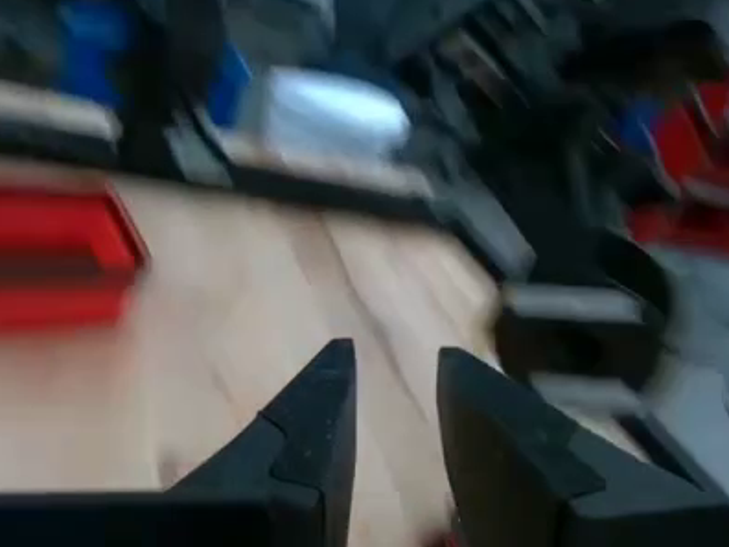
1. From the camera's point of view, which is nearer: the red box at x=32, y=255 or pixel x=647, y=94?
Pixel x=647, y=94.
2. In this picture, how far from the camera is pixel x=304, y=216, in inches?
24.6 inches.
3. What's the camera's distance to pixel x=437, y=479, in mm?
364 millimetres.
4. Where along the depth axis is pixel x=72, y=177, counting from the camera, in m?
0.523 metres.
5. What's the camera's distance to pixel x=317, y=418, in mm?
74 millimetres.
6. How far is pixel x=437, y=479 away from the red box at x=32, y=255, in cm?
30.8 centimetres.
